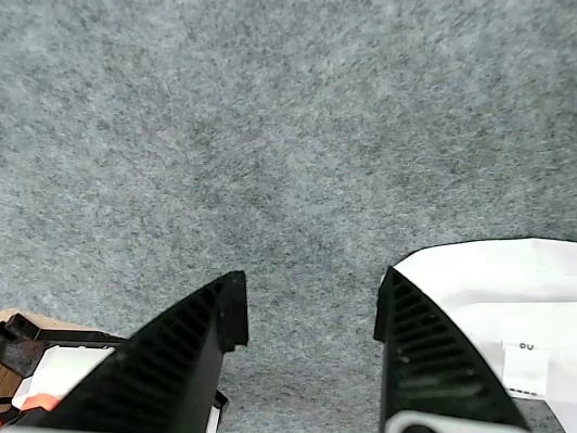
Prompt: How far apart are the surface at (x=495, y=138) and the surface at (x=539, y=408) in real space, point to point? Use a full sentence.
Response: The actual distance between the surface at (x=495, y=138) and the surface at (x=539, y=408) is close to 0.168 metres.

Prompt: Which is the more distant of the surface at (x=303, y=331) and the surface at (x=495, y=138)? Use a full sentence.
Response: Of the surface at (x=303, y=331) and the surface at (x=495, y=138), the camera is farther from the surface at (x=303, y=331).

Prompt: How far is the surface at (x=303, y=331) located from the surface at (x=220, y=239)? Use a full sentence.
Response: A string stretched from the surface at (x=303, y=331) to the surface at (x=220, y=239) would measure 0.066 metres.

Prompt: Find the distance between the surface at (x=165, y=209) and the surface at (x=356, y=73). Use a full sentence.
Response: The estimated distance from the surface at (x=356, y=73) to the surface at (x=165, y=209) is 0.089 metres.

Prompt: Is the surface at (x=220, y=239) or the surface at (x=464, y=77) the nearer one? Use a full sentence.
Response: Looking at the surface at (x=220, y=239) and the surface at (x=464, y=77), what sits nearer the lens is the surface at (x=464, y=77).

